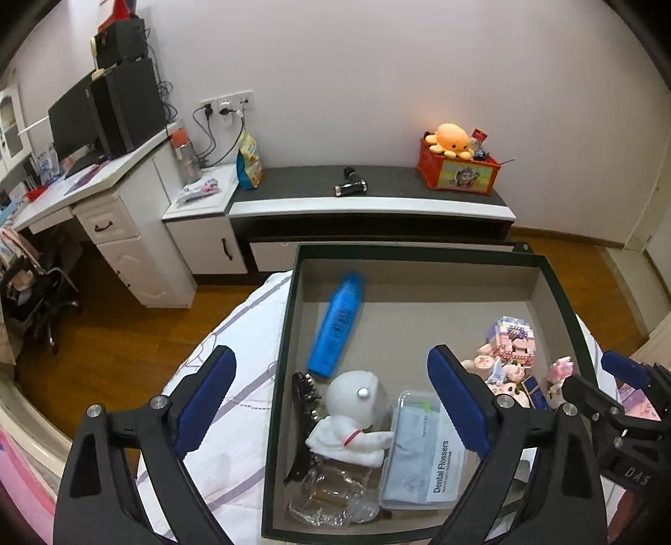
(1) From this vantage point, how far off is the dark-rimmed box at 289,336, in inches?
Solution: Its depth is about 7.7 in.
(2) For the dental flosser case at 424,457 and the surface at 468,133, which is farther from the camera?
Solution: The surface at 468,133, by depth.
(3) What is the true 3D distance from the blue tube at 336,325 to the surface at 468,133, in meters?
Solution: Best guess: 1.220 m.
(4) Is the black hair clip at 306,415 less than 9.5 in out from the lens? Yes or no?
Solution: yes
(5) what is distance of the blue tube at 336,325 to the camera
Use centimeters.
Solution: Looks like 22.0 cm.
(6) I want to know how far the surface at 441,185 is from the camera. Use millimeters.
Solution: Roughly 962 mm from the viewpoint.
